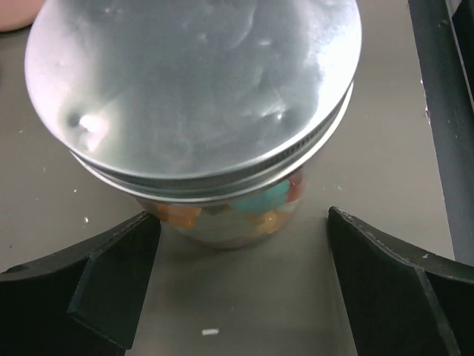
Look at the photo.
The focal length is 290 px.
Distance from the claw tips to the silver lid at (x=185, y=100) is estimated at 9.0cm.
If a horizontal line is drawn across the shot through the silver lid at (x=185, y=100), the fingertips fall below it.
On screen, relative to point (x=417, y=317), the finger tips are higher.
